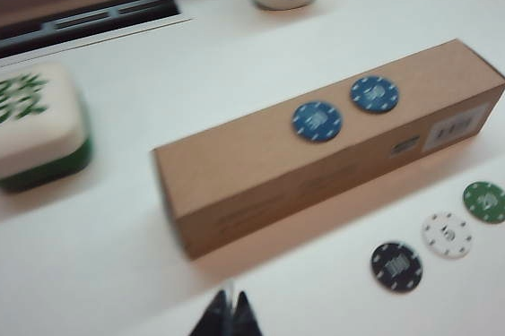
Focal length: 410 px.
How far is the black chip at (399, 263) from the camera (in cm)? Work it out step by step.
Physical span ~ 3.9 cm
Endpoints: (380, 283), (413, 250)
Apparent span = sqrt((413 - 380)**2 + (283 - 250)**2) = 47 px
Depth = focal length * physical span / apparent span = 410 * 3.9 / 47 = 34.0 cm
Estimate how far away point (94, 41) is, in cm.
48.4
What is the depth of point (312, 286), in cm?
31.1
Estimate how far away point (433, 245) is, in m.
0.328
